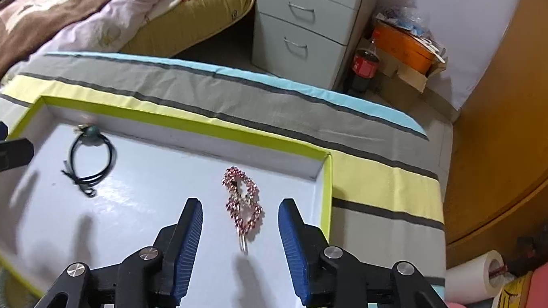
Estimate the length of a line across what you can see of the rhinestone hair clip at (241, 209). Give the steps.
Real size ~ 2.3 cm
Opposite edges: (227, 212), (261, 205)
Apparent size = sqrt((261 - 227)**2 + (212 - 205)**2) = 35 px
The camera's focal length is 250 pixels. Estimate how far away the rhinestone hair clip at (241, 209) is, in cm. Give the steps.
Depth = focal length * real size / apparent size = 250 * 2.3 / 35 = 16.4 cm
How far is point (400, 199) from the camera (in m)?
0.174
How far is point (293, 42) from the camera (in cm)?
86.3
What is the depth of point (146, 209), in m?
0.165
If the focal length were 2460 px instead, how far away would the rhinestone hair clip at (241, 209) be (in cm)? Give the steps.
Depth = focal length * real size / apparent size = 2460 * 2.3 / 35 = 161.7 cm
